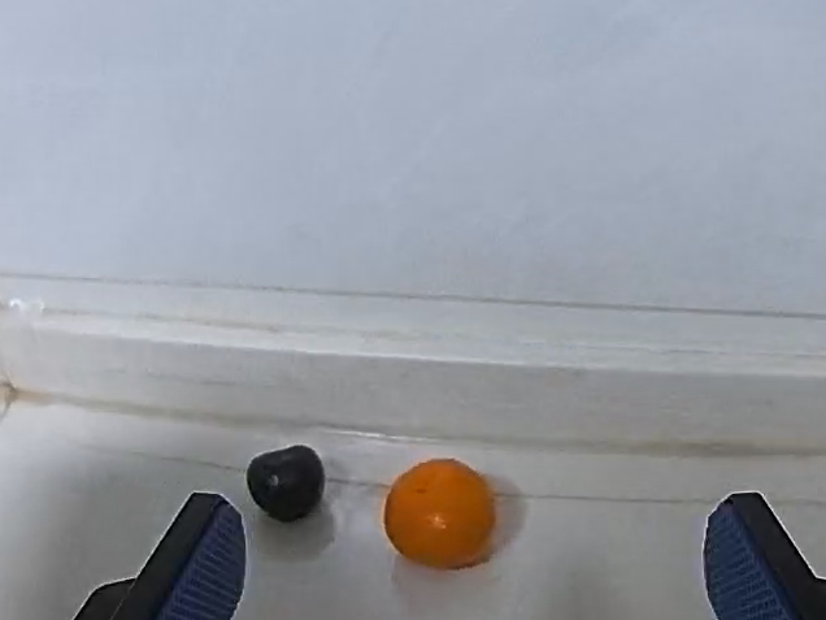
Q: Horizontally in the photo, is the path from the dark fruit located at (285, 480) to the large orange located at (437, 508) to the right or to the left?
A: Right.
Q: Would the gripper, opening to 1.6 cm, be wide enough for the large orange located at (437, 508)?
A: No.
